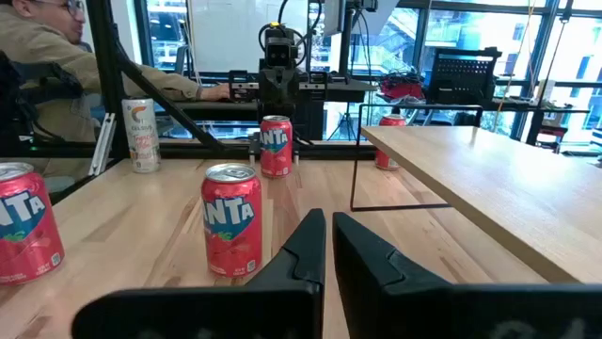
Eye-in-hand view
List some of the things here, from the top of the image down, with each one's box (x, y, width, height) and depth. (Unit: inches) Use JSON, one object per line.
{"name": "black office chair", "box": [175, 45, 19, 31], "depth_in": 118.2}
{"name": "white soda can", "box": [122, 99, 39, 74], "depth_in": 23.5}
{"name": "red Fanta can", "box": [375, 114, 30, 56], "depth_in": 27.9}
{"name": "wooden board", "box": [363, 127, 239, 155], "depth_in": 8.9}
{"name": "wooden board", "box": [0, 160, 546, 179], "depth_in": 17.4}
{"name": "red Fanta can", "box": [0, 163, 64, 122], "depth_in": 12.7}
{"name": "red Fanta can", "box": [201, 164, 61, 114], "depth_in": 12.3}

